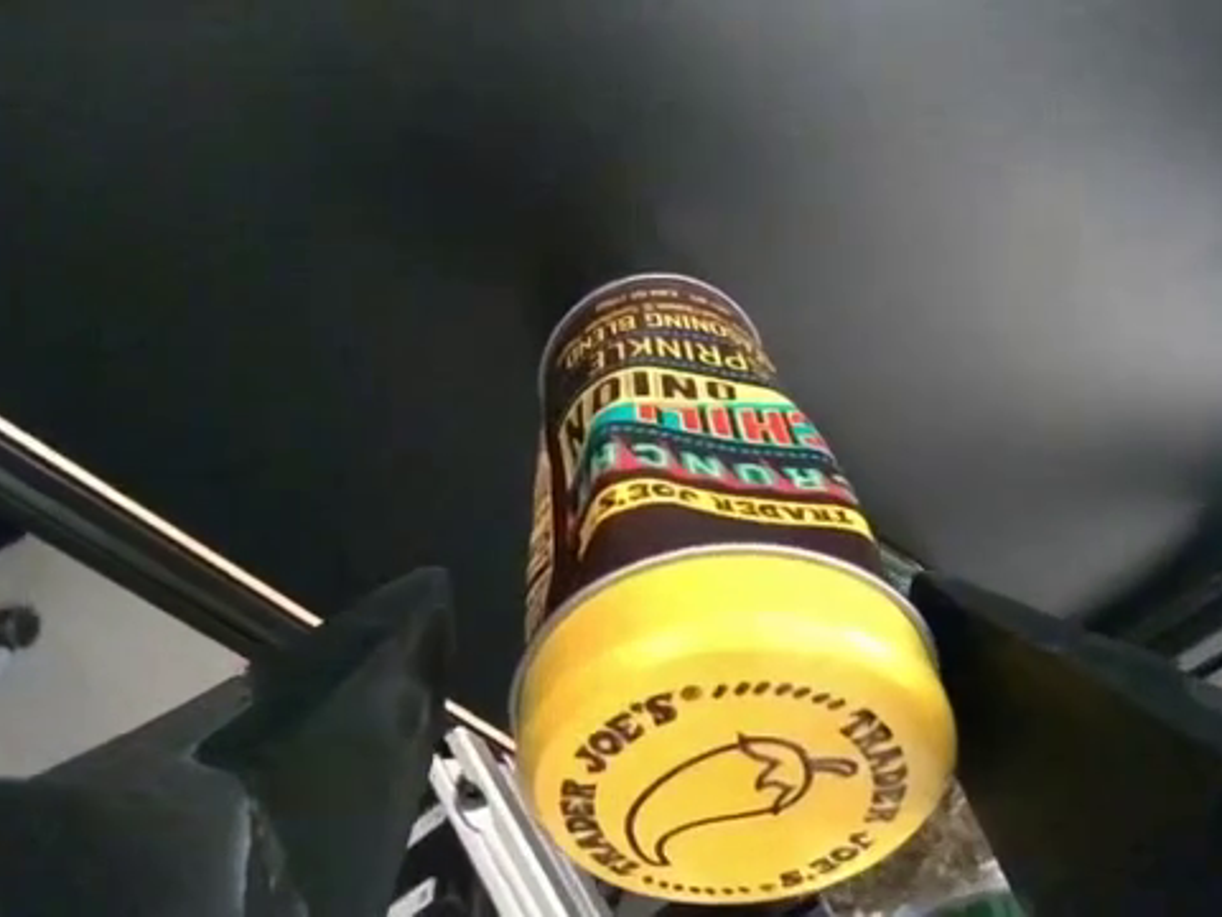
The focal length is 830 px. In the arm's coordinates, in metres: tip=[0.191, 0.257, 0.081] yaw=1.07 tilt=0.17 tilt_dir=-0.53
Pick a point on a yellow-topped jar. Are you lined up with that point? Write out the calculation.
Yellow-topped jar: at (729, 739)
Going straight down, the gripper lands at: (692, 604)
Error right in the image ≈ 0.001 m
Error up in the image ≈ 0.006 m, after correcting for the viewing angle (in raw pixels, the point is below the landing spot)
Image right, in the arm's axes = (cos(yaw), sin(yaw)) = (cos(1.07), sin(1.07)) = (0.480, 0.877)
Image up, in the arm's axes = (-sin(yaw), cos(yaw)) = (-0.877, 0.480)
Move = error right × image right + error up × image up = 0.001 × (0.480, 0.877) + 0.006 × (-0.877, 0.480) = (-0.005, 0.004) m
Goal = tip + move = (0.191, 0.257) + (-0.005, 0.004) = (0.186, 0.261) m
Length of the move = √((-0.005)² + 0.004²) = 0.006 m
Lined up (within 0.02 m)? 0.006 < 0.02, so yes
